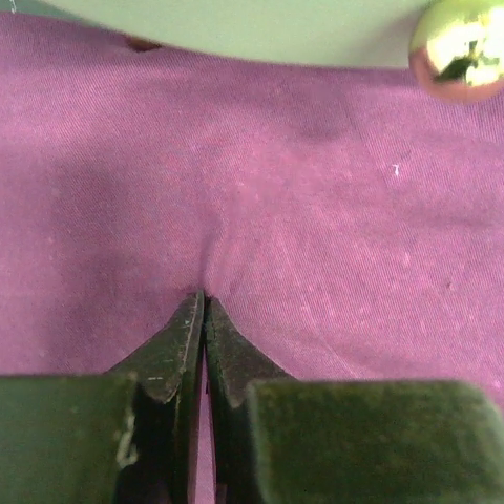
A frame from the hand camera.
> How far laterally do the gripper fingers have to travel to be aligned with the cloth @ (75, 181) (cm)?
left: 4.5 cm
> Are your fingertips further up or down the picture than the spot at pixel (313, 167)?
down
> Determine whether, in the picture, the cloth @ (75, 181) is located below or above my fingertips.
above
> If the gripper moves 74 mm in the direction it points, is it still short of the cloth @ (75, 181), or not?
no
